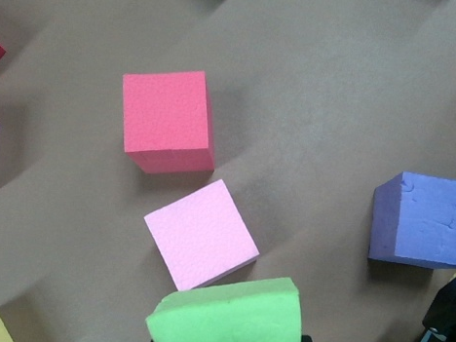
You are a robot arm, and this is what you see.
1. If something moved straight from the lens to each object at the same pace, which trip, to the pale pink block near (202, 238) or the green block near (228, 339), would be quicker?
the green block
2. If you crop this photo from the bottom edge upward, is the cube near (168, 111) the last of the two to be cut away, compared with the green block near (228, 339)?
yes
